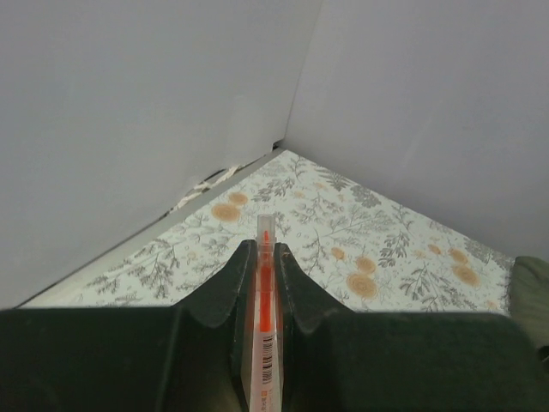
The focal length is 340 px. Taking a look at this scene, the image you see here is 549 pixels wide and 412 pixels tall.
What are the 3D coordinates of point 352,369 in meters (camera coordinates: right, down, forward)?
(0.008, 0.015, 0.031)

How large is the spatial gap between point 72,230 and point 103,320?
35.4cm

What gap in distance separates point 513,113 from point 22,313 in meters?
0.632

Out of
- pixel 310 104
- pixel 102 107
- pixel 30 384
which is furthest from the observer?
pixel 310 104

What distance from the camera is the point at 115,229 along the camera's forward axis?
390mm

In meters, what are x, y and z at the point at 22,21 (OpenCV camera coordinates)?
(-0.162, -0.124, 0.220)

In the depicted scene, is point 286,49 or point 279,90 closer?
point 286,49

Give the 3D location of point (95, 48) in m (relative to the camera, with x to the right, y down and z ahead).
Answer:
(-0.141, -0.131, 0.272)

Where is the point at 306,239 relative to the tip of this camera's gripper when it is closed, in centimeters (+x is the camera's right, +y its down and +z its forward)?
(5.5, 2.3, 31.3)

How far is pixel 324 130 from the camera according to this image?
2.162 feet

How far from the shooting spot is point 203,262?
0.386 meters

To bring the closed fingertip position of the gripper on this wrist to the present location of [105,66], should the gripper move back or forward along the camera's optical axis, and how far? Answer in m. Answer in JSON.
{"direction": "forward", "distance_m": 0.138}

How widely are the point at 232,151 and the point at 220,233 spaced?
0.601 feet

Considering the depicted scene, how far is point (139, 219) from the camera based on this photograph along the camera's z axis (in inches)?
16.55

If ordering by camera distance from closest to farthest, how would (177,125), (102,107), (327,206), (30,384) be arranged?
(30,384) < (102,107) < (177,125) < (327,206)

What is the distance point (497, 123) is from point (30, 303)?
2.147 ft

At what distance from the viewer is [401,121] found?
58.4 cm

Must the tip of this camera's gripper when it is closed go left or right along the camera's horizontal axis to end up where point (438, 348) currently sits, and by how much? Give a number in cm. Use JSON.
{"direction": "right", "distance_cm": 1.7}

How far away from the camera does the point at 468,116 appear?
531 mm

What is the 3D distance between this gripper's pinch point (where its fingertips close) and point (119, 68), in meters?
0.247

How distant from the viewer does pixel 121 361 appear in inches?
1.18

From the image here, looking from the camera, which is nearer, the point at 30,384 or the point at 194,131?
the point at 30,384

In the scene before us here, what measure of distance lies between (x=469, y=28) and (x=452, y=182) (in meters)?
0.238

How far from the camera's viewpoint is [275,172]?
0.589 m

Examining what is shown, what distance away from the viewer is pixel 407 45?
0.534 metres

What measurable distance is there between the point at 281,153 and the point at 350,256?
0.273 meters

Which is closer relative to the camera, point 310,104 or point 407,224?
point 407,224
